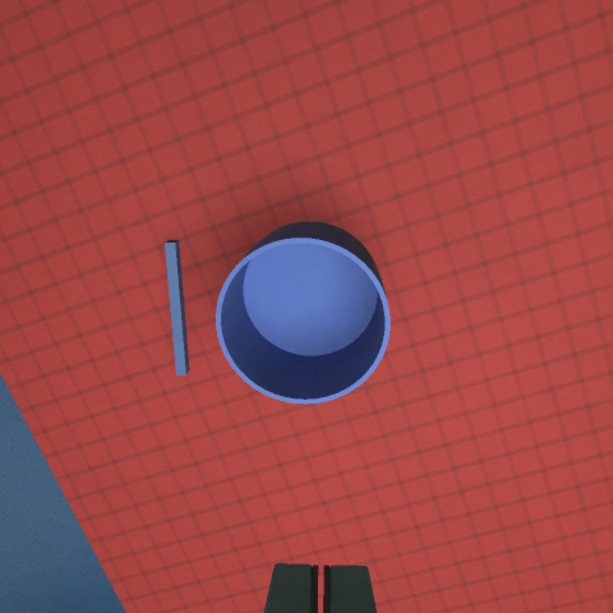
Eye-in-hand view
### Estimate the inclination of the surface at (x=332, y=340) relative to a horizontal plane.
Approx. 0 degrees.

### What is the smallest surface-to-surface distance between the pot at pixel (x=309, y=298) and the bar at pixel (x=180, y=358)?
Approx. 4.5 centimetres.

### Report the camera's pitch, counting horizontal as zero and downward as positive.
Approx. 73 degrees.

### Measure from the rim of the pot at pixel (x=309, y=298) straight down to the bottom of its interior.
Approx. 7.5 centimetres.

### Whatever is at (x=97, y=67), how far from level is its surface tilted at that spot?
Approx. 0 degrees.

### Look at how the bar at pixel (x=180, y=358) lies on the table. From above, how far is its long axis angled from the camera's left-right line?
Approx. 89 degrees.

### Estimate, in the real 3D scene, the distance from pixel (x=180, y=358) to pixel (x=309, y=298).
Approx. 11.3 centimetres.

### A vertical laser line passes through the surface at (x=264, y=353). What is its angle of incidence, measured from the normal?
Approx. 88 degrees.

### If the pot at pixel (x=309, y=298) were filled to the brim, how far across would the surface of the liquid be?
Approx. 10.6 centimetres.

